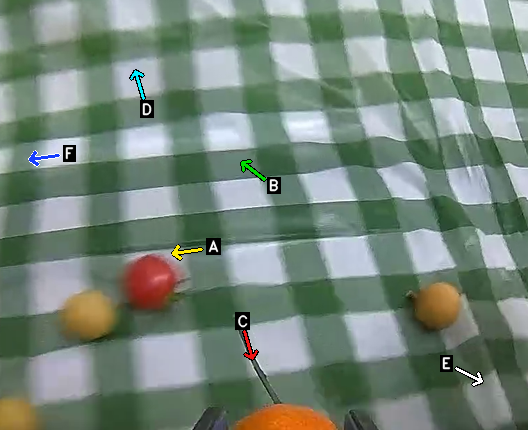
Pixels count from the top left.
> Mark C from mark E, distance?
134 mm
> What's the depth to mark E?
269 mm
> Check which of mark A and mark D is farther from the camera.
mark D
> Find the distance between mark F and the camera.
351 mm
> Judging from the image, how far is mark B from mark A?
91 mm
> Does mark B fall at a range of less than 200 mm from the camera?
no
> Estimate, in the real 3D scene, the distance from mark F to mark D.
105 mm
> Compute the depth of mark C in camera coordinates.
275 mm
